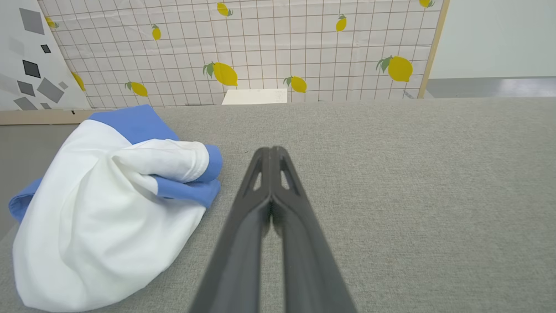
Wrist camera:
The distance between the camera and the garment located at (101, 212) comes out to 17.6cm.
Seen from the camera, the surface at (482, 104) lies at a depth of 41.9cm.
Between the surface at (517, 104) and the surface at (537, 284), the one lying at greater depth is the surface at (517, 104).
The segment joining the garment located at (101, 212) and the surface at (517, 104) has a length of 55.4cm.
